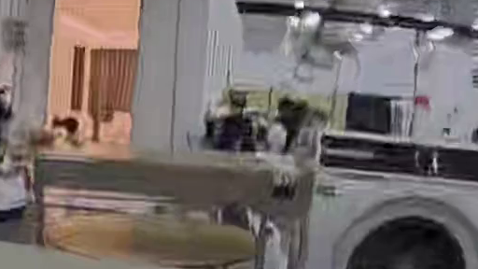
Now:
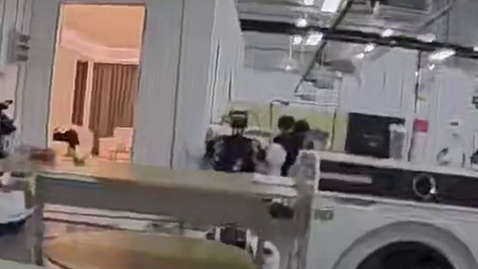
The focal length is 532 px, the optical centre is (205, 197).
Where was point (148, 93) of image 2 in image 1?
[147, 77]
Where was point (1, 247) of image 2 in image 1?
[2, 232]
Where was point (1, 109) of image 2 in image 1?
out of view
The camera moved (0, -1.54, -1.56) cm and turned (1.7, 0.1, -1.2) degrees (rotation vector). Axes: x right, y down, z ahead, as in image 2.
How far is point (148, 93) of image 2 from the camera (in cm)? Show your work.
In image 1: (147, 77)
Lens distortion: small
Without the rotation = (147, 77) rotated by (-1.7, -0.1, 1.2) degrees = (149, 92)
Parallax in x = 149 - 148 = 1 px, too small to triangulate
Estimated depth ≈ 635.2 cm
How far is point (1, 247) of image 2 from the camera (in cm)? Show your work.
In image 1: (2, 232)
Lens distortion: too large to triangulate
Estimated depth ≈ 343.0 cm
